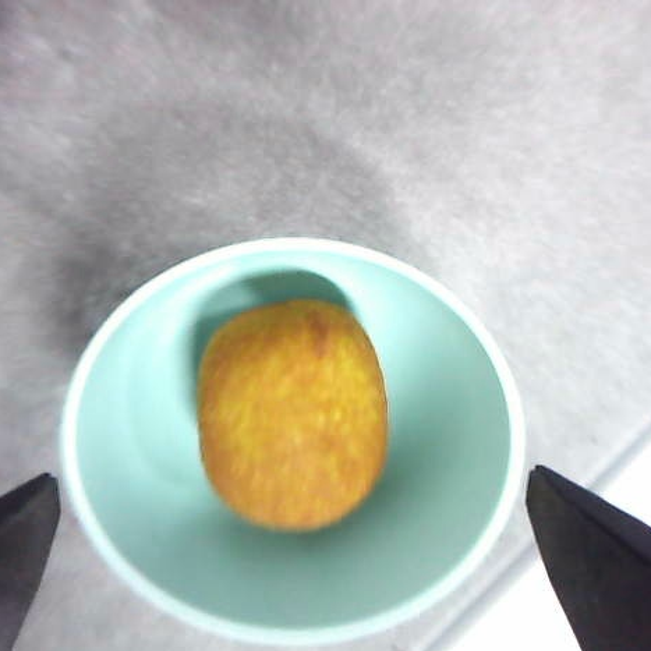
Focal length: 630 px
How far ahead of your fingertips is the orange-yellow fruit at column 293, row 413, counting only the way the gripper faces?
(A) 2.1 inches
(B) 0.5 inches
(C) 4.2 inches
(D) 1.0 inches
A
